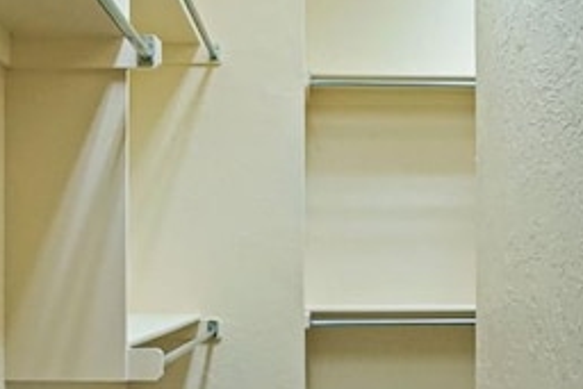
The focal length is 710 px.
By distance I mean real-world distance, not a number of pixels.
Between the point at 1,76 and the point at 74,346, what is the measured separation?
64 cm

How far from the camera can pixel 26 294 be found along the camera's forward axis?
5.45 feet

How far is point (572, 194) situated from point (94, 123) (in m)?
1.10

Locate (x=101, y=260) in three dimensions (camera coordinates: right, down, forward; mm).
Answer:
(-445, 163, 1706)

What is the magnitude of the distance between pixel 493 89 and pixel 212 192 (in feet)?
4.08

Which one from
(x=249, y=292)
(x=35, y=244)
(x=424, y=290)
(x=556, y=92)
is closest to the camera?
(x=556, y=92)

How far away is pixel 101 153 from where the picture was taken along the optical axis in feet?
5.72

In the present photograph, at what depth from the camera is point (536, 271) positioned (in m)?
1.43

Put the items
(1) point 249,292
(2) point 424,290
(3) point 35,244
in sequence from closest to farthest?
(3) point 35,244, (1) point 249,292, (2) point 424,290

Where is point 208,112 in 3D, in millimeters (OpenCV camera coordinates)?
(-305, -295, 2757)

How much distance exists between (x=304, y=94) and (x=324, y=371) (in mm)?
1273

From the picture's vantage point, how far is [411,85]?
3.18 meters

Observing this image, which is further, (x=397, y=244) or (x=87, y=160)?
(x=397, y=244)

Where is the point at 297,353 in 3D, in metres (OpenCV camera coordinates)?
(0.02, 0.61, 2.65)

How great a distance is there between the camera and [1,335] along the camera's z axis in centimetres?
162

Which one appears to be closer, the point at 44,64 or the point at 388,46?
the point at 44,64

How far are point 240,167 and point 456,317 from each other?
1.13m

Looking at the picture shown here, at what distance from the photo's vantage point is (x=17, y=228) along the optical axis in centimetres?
169

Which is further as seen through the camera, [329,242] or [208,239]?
[329,242]

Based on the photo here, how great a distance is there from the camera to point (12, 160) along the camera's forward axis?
173cm

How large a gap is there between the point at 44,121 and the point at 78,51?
183 mm

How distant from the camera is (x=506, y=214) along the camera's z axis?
165cm

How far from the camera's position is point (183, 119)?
9.05 ft
